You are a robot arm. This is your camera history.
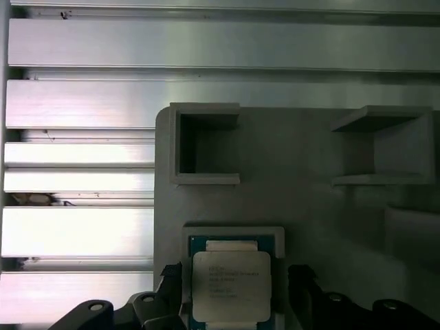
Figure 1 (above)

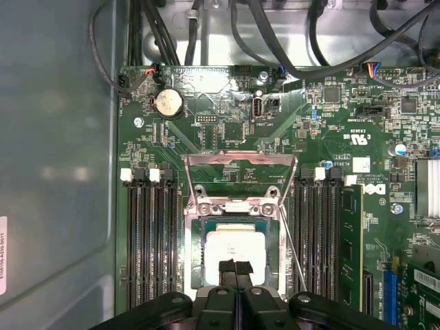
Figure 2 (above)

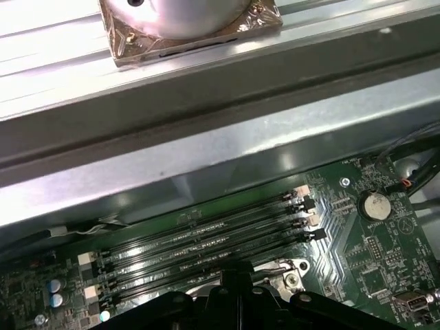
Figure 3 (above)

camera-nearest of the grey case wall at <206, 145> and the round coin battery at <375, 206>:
grey case wall
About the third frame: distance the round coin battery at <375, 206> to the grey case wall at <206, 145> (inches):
7.5
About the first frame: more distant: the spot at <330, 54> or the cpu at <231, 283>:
spot at <330, 54>
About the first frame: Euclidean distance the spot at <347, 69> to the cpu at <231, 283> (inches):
6.0
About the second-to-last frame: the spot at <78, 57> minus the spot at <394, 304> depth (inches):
-1.5
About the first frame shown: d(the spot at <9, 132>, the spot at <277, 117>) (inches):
6.7
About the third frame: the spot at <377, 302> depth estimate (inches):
7.5
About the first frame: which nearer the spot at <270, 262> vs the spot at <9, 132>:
spot at <270, 262>
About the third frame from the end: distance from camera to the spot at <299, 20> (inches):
7.0
